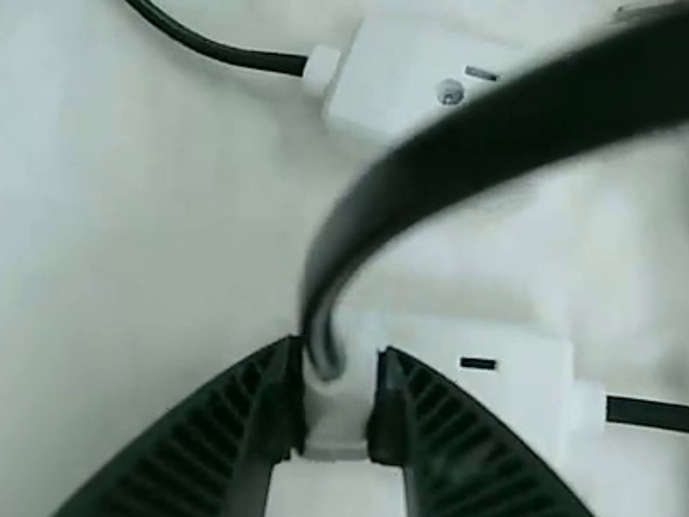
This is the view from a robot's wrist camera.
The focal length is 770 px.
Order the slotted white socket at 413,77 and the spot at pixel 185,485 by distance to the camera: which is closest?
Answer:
the spot at pixel 185,485
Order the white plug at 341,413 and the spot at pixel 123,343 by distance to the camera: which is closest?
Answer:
the white plug at 341,413
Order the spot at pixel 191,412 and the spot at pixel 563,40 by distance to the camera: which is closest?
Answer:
the spot at pixel 191,412
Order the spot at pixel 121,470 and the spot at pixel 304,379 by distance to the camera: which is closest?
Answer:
the spot at pixel 121,470
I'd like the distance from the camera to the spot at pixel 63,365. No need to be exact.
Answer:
18 centimeters
